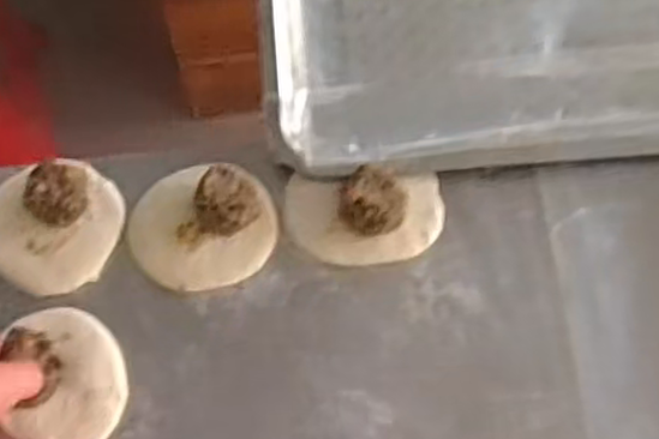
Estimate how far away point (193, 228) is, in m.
0.544
